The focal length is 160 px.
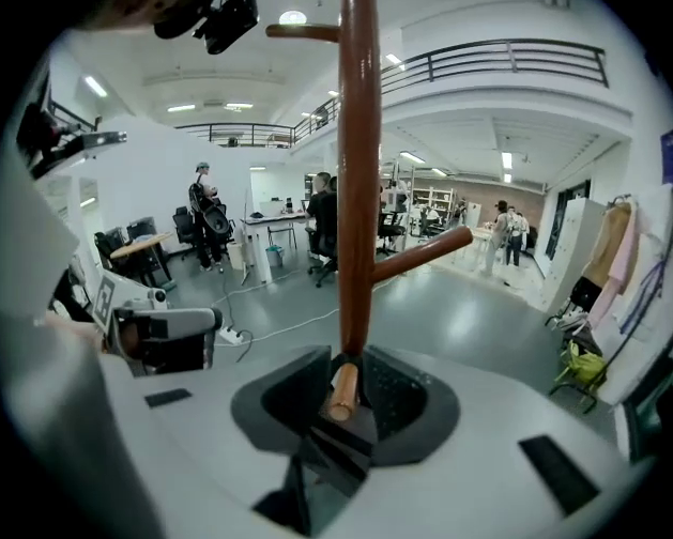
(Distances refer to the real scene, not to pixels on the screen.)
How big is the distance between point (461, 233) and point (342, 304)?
0.123 meters

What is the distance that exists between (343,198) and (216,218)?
3062 mm

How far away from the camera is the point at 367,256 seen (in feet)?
0.435

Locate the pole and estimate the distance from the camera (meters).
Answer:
[358,176], 0.109 meters

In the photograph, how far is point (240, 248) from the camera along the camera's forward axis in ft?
7.564

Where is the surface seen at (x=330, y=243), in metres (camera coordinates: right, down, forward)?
(-0.074, -0.299, 1.822)

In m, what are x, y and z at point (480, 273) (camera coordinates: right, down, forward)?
(3.105, 0.095, 2.772)

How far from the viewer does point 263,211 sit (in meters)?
2.178

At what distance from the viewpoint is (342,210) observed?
0.123 meters

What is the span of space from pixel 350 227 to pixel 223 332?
183.5 cm

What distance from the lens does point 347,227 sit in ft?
0.413

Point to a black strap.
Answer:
(327, 449)

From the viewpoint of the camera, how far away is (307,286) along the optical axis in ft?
7.219

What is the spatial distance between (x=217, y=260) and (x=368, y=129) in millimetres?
3729

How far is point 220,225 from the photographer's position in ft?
7.731

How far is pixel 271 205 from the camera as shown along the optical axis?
7.045 ft
